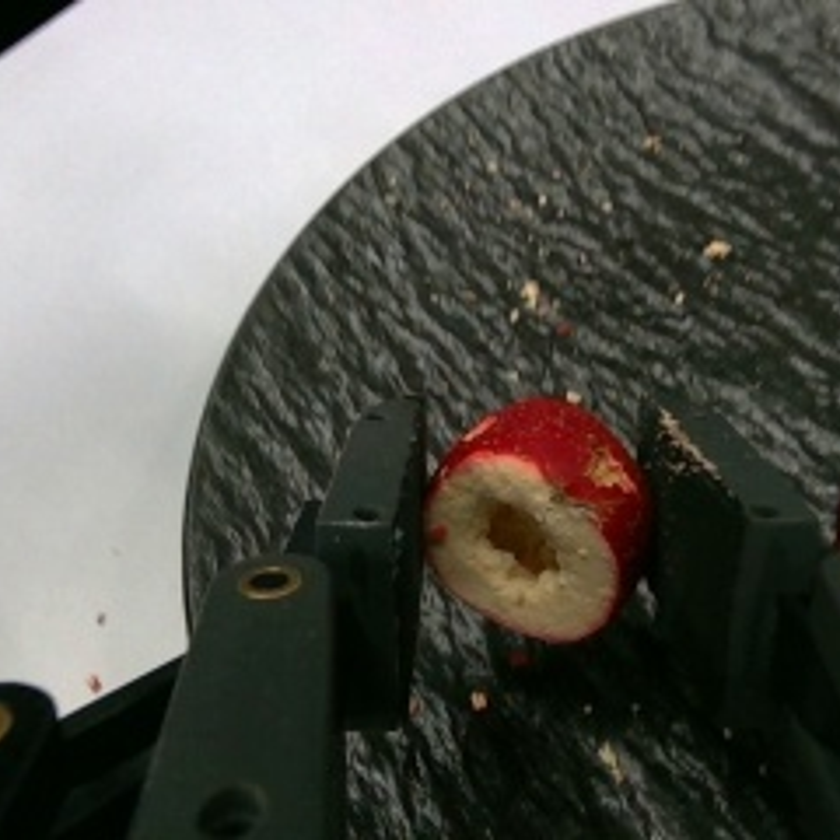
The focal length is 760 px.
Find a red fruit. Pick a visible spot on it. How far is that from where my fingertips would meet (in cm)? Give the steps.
Where the fingertips would meet: pixel (538, 463), depth ~ 11.2 cm
Red fruit: pixel (537, 505), depth ~ 8.4 cm
Forward = object depth - fingertip depth = 8.4 - 11.2 = -2.8 cm
Right of the fingertips ~ -0.2 cm
Down from the fingertips ~ 0.3 cm
Distance = sqrt(forward**2 + right**2 + down**2) = sqrt((-2.8)**2 + (-0.2)**2 + 0.3**2) = 2.8 cm
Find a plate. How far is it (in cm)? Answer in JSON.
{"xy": [698, 215], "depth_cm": 15.7}
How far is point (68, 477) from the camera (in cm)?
19.4
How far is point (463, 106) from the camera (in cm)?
18.4
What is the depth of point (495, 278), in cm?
16.5
